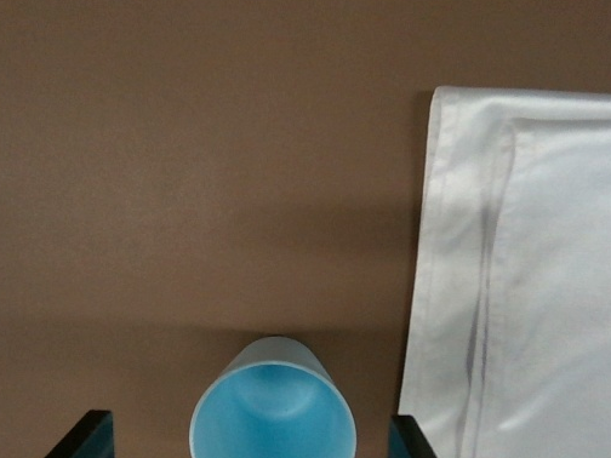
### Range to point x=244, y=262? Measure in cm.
Estimated at 28.9 cm.

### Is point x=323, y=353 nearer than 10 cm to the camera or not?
no

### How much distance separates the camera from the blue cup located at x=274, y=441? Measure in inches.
I'd estimate 10.7 in.

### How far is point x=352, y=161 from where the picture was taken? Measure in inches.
Roughly 11.4 in.

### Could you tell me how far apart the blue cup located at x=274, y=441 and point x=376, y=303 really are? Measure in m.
They're about 0.104 m apart.

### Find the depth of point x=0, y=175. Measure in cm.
Maybe 28.1 cm.

